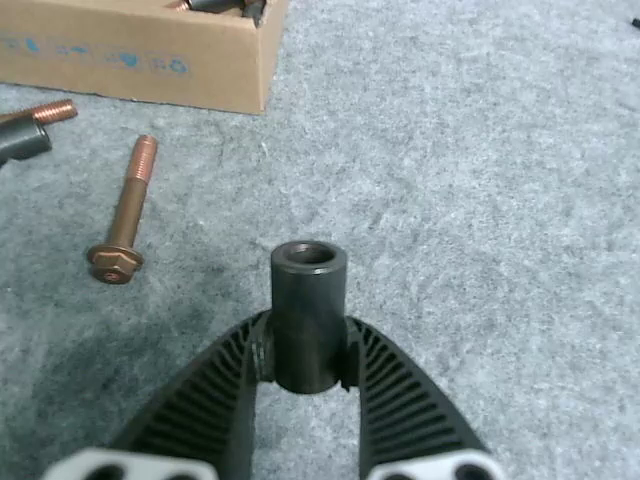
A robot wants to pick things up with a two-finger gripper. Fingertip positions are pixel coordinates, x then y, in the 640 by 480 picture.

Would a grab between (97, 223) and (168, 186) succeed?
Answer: No

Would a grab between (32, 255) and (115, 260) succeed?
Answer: No

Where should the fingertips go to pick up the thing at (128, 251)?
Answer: [[95, 201], [172, 208]]

